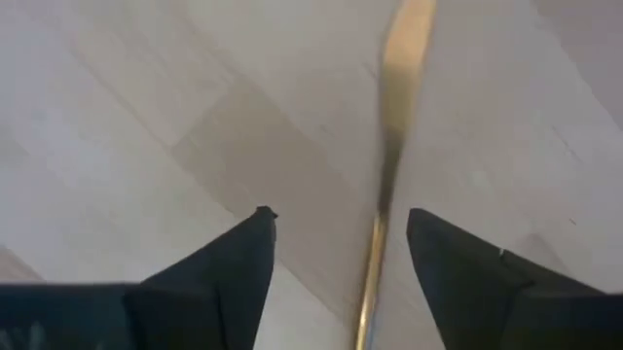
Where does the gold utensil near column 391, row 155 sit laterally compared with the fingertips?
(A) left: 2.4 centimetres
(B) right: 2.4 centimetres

(B)

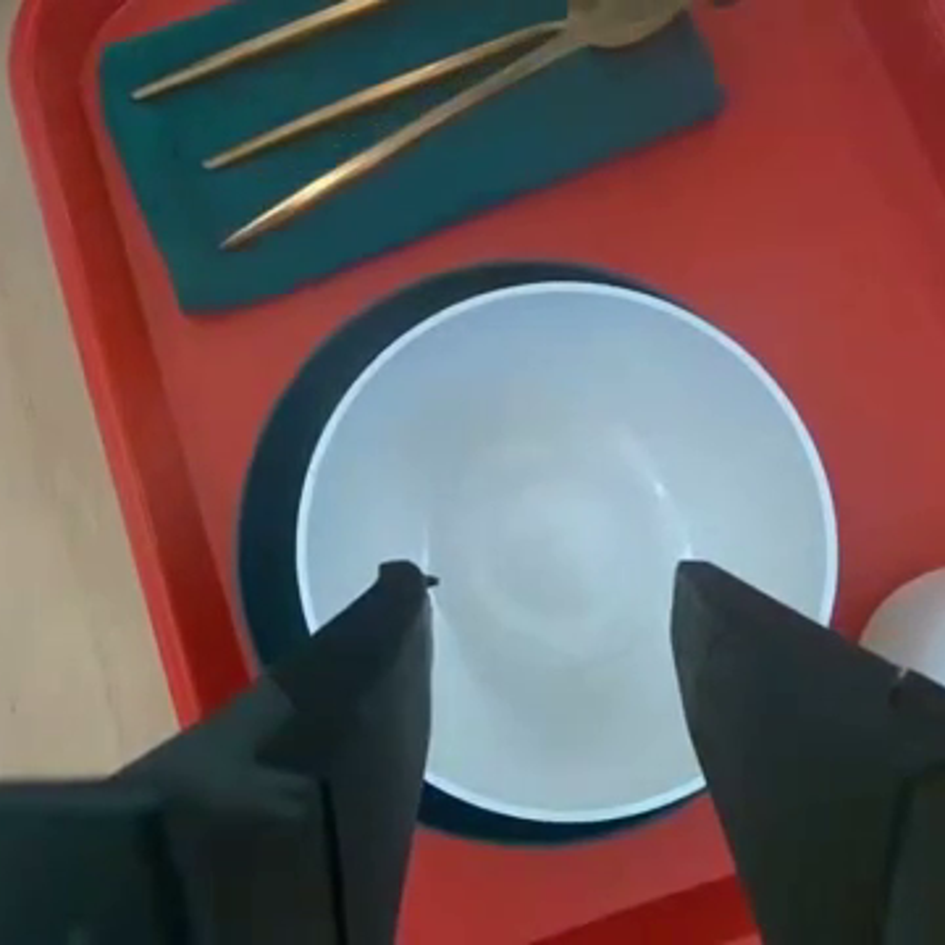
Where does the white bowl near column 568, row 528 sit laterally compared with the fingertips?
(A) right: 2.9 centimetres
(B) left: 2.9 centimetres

(A)

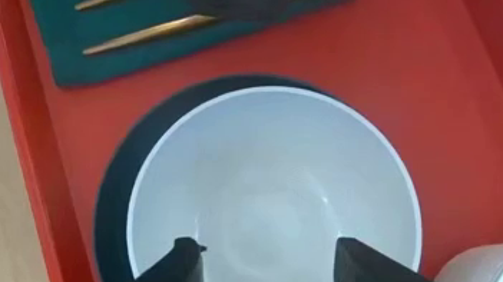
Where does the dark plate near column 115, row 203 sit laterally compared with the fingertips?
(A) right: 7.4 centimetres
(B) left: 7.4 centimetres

(B)

